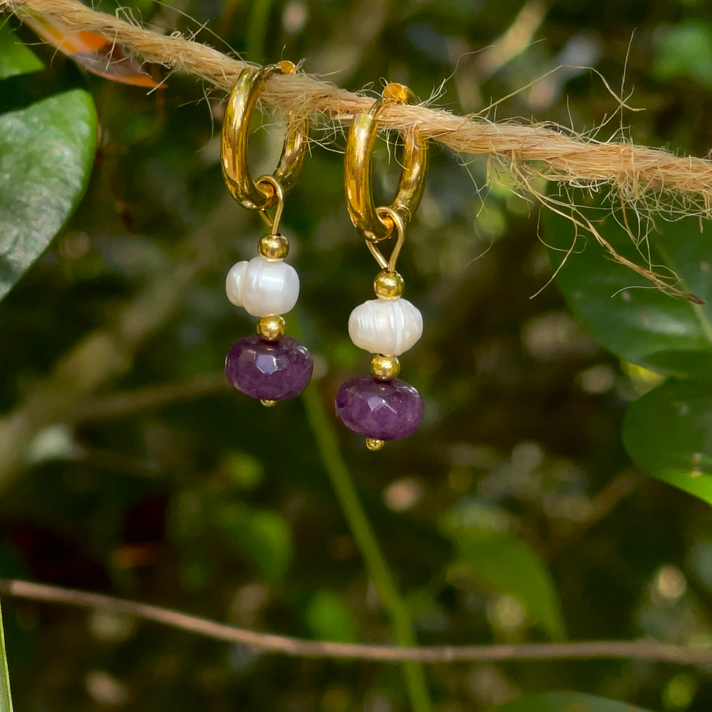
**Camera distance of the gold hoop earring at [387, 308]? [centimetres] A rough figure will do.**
12 centimetres.

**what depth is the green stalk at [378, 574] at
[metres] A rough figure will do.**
0.19 metres.

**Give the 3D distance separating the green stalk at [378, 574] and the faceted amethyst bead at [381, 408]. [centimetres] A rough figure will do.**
8 centimetres.

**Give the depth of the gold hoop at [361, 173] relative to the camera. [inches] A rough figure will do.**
4 inches.

